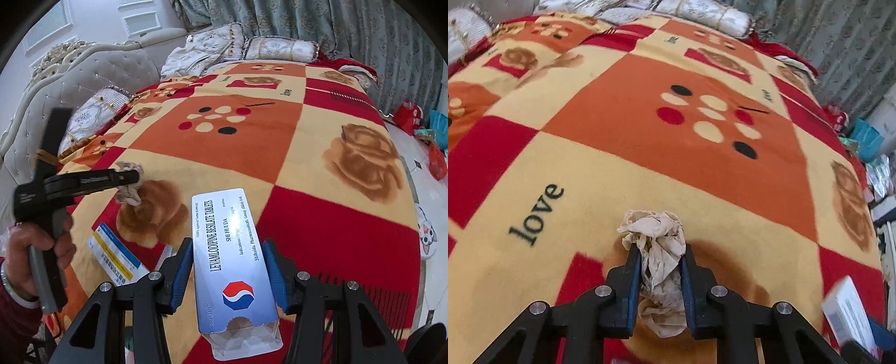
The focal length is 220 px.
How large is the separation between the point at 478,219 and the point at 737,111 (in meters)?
0.35

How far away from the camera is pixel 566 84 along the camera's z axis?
24.6cm

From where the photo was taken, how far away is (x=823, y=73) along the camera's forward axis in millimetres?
1457

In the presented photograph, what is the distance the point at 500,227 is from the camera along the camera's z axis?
0.13m

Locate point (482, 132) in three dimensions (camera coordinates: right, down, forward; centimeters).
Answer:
(-21.0, -6.2, 16.8)

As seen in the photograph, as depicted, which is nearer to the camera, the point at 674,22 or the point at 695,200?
the point at 695,200

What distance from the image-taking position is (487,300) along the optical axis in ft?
0.30

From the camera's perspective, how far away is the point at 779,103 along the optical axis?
0.41 m

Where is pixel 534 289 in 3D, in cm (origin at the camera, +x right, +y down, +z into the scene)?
(-9.3, 7.2, 11.1)

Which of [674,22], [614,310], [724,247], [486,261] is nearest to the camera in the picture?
[614,310]

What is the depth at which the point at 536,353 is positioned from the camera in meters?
0.04

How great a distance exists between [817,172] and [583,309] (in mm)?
362

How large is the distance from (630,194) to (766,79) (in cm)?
51.2

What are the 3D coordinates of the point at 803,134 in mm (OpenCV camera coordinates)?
(256, -96, 358)

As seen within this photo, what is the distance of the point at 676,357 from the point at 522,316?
0.11 metres

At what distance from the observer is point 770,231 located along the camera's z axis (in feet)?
0.64

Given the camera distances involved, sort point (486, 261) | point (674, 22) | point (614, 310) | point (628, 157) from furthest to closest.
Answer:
point (674, 22)
point (628, 157)
point (486, 261)
point (614, 310)

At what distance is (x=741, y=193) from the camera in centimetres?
21.3

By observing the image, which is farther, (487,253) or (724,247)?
(724,247)

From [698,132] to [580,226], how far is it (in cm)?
16.8

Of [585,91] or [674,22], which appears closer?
[585,91]

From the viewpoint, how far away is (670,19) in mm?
666

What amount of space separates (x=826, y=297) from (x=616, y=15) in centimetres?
142.9
